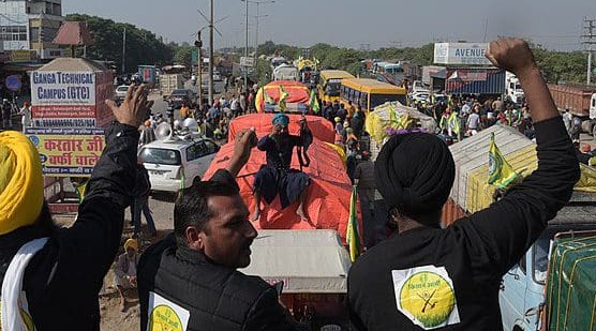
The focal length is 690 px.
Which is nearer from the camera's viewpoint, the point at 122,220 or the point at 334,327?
the point at 122,220

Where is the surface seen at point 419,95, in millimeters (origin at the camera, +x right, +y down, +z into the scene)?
(7100, -4082, 40862)

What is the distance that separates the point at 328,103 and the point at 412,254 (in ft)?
95.5

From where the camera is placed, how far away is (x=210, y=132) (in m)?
25.3

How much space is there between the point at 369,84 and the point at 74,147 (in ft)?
73.9

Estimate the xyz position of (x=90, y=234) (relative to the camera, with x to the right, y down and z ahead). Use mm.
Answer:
(-729, 241, 2389)

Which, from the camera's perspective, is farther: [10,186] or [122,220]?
[122,220]

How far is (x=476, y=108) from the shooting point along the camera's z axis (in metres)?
30.3

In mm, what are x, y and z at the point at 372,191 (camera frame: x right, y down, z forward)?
(1628, 564, 15285)

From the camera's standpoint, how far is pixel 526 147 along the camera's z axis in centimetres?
1221

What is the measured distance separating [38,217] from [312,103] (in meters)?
21.8

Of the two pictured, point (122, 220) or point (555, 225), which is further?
point (555, 225)

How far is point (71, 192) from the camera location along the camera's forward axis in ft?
49.9

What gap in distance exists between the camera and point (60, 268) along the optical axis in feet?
7.34

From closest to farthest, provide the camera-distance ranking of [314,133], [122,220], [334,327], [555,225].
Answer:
[122,220], [334,327], [555,225], [314,133]

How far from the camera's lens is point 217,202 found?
2.51 metres

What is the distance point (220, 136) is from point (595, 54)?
66.7m

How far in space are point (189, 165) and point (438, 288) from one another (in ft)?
47.4

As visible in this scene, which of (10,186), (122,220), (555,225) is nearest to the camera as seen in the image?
(10,186)

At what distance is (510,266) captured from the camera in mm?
2398

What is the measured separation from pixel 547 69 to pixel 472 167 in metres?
54.0

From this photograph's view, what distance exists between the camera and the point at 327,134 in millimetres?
17223

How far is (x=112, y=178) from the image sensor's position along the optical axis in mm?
2648
